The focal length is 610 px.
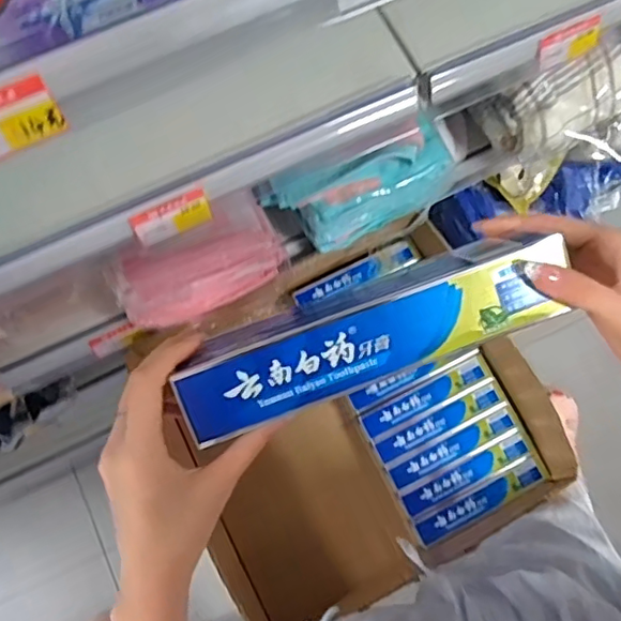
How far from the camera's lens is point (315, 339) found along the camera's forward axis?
332mm

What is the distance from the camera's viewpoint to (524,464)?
77.0cm

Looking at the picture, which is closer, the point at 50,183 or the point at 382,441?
the point at 50,183

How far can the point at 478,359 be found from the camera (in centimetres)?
79.9

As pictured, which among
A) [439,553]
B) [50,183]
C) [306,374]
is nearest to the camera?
[306,374]

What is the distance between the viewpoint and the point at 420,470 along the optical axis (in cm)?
76.8

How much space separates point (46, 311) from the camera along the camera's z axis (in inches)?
26.41

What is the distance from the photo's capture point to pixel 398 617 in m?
0.444

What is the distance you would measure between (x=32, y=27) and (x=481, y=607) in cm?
44.7

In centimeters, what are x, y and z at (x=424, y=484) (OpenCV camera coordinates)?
(14.3, 21.8, 76.4)

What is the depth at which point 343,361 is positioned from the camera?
1.100 ft

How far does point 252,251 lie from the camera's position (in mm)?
662

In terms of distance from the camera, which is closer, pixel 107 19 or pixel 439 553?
pixel 107 19

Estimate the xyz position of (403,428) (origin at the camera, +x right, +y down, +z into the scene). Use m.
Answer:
(0.119, 0.152, 0.780)

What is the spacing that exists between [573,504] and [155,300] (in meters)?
0.525

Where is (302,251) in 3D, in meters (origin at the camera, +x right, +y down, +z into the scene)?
(-0.010, -0.077, 0.788)

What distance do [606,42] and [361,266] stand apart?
0.392 meters

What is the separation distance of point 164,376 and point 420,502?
521 mm

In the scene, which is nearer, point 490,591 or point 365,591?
point 490,591

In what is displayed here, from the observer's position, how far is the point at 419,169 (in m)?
0.666

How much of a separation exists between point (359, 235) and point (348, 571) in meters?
0.430

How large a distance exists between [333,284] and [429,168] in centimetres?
22.2

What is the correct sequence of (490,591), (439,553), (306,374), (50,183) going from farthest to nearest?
(439,553) > (50,183) > (490,591) > (306,374)
